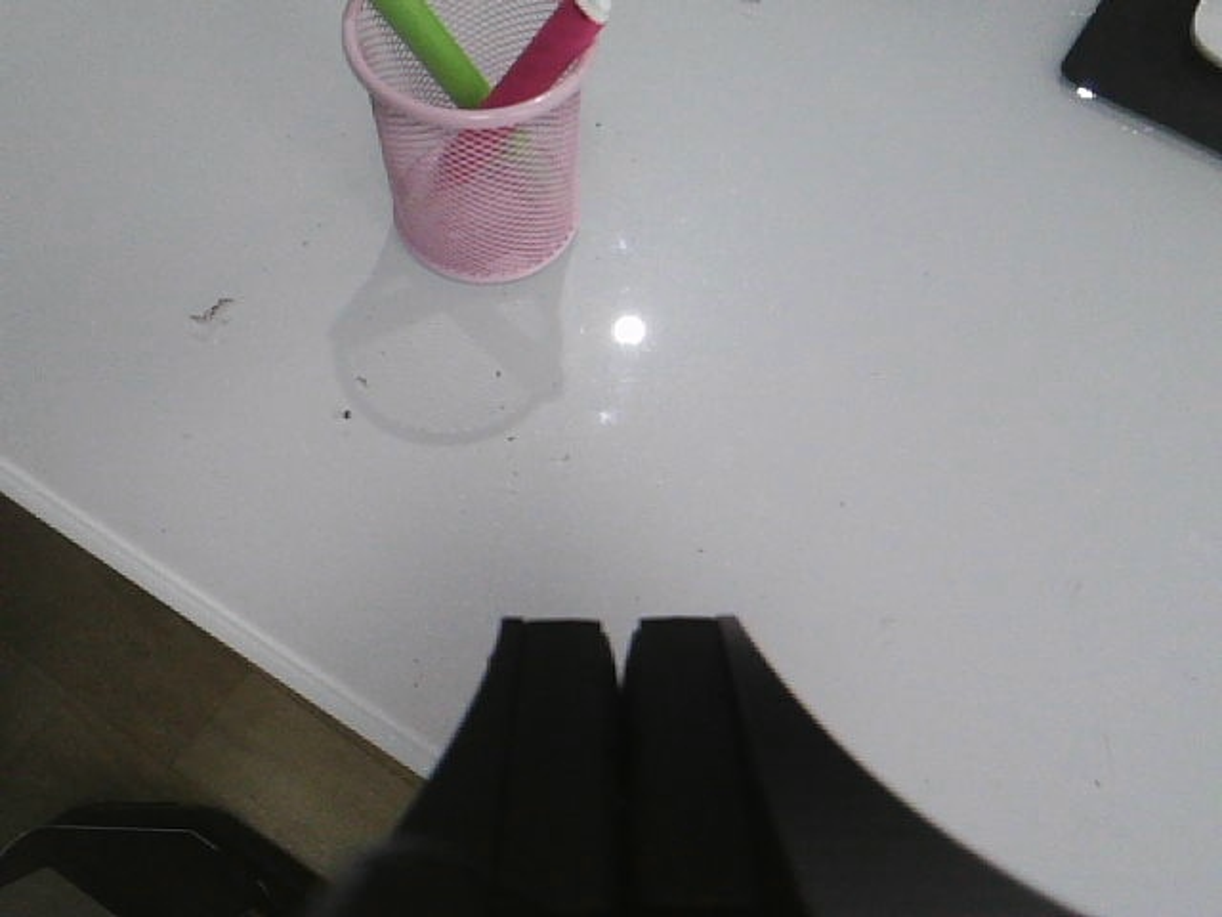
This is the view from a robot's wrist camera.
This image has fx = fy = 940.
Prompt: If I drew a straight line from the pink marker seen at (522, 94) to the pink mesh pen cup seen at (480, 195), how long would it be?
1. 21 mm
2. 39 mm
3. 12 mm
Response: 2. 39 mm

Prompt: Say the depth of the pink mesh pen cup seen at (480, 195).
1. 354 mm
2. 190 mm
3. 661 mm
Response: 1. 354 mm

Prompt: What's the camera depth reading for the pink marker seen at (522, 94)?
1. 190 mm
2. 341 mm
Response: 2. 341 mm

